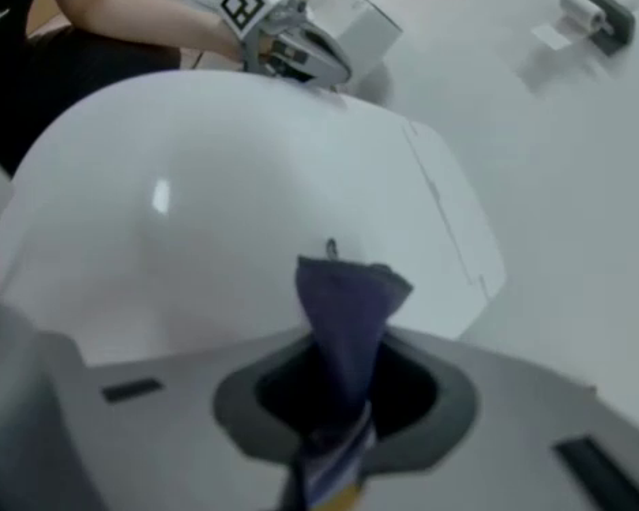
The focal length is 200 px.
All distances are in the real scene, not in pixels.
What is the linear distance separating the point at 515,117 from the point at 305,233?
640 millimetres

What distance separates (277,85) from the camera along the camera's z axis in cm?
21.2

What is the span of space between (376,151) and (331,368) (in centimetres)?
27.1

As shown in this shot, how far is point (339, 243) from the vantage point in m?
0.190

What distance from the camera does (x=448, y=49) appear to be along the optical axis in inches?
16.48

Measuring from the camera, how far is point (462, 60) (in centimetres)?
39.3

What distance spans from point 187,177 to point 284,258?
10.1 centimetres

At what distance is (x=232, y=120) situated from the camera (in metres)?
0.172

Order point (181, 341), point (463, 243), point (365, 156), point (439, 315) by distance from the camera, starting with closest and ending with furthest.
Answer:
point (181, 341)
point (439, 315)
point (365, 156)
point (463, 243)

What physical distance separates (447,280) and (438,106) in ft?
2.140

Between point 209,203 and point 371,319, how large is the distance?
0.140 metres

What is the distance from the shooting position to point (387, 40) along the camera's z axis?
440 millimetres

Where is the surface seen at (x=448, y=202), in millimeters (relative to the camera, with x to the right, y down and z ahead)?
(226, -89, 308)

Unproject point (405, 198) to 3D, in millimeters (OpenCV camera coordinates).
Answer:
(116, -77, 255)

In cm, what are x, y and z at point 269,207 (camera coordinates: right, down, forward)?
(-4.3, -3.9, 16.9)

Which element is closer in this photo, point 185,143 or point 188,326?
point 188,326

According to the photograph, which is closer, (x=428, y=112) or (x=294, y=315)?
(x=294, y=315)

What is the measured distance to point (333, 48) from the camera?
0.622ft

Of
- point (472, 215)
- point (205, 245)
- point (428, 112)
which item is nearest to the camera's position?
point (205, 245)

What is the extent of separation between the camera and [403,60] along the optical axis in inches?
23.38

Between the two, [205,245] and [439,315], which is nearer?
[205,245]

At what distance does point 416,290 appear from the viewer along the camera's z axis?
0.216 metres

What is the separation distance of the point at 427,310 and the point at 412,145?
0.285 m
